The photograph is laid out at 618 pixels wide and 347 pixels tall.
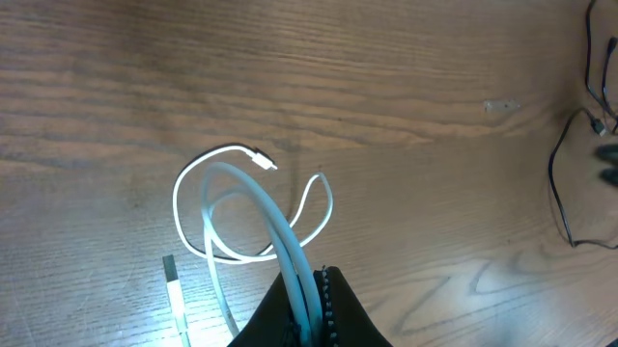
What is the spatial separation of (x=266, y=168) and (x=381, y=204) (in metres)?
0.144

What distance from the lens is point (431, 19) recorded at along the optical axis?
1.230 feet

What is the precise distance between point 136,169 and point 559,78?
624mm

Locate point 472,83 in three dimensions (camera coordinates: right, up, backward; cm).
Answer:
(21.5, 12.1, -41.5)

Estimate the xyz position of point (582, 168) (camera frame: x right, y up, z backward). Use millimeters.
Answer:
(488, 10, -558)

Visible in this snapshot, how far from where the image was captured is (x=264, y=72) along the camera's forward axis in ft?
0.940

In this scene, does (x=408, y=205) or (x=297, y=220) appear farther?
(x=408, y=205)

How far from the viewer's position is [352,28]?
327 mm

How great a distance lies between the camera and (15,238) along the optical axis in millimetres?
215

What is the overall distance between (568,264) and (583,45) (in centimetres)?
38.4

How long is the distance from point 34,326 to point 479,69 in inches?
20.87

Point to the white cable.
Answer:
(277, 229)

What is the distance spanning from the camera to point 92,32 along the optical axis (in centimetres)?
22.7

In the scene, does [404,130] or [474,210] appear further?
[474,210]

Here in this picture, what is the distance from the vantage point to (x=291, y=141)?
0.993ft

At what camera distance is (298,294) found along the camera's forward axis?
0.076 meters

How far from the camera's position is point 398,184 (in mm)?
366

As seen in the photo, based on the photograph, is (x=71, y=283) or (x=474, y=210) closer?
(x=71, y=283)
